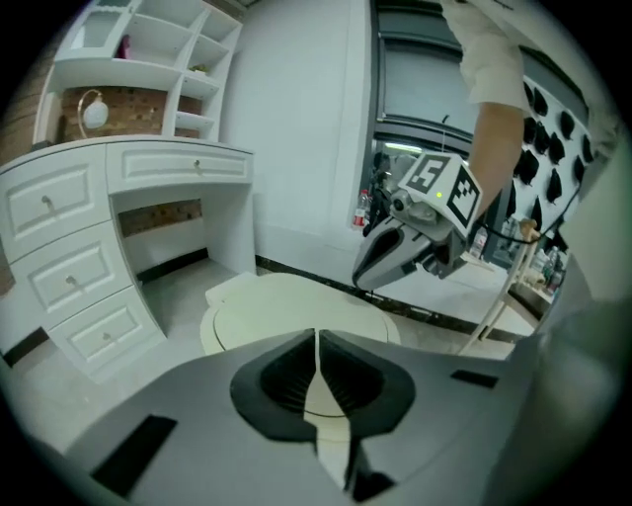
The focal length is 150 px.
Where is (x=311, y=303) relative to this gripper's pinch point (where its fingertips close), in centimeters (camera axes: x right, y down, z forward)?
(-1.3, 2.5, 12.2)

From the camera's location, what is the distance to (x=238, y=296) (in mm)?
208

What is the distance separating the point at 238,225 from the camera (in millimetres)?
842

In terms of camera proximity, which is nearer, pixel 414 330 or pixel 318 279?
pixel 414 330

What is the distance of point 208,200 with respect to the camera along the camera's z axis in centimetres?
90.7

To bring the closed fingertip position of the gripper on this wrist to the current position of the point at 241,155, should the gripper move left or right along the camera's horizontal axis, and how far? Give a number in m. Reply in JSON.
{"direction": "left", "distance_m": 0.347}

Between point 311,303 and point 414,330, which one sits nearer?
point 311,303

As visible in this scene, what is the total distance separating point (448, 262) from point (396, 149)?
1033mm

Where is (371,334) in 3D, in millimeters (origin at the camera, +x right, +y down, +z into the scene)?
(82, 115, 194)

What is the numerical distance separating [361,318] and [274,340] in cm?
17.5

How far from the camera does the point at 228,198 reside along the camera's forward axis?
0.802 meters

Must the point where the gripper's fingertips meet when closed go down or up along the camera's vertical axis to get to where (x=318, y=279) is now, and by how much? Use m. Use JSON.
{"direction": "down", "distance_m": 0.100}

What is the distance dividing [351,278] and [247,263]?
0.651 meters

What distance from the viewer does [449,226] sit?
0.413ft

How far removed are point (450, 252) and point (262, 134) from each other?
107.9 cm

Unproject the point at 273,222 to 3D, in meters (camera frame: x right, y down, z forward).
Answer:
(-0.270, -0.206, 0.937)

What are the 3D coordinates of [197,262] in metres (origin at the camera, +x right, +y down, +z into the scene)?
(-0.973, 0.063, 1.051)

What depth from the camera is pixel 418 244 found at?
0.490ft

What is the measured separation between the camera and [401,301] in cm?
73.9

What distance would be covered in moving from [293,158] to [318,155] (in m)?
0.148

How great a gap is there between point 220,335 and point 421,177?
0.323m

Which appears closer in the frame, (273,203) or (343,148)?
(343,148)

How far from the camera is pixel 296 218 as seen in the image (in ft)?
2.808

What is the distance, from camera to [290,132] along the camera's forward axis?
69.0 cm

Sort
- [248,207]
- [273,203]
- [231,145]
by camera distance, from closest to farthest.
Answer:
[231,145], [248,207], [273,203]

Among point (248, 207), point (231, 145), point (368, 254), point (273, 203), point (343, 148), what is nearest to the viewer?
point (368, 254)

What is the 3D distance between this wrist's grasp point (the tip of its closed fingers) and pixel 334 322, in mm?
107
